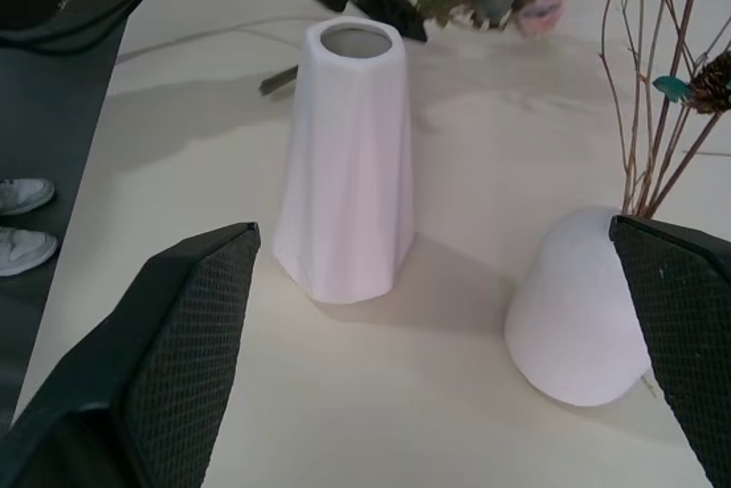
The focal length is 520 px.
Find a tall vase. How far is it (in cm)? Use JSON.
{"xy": [347, 178], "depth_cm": 25.1}
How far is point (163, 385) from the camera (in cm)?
6.2
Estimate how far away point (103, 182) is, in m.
0.337
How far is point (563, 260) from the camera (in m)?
0.252
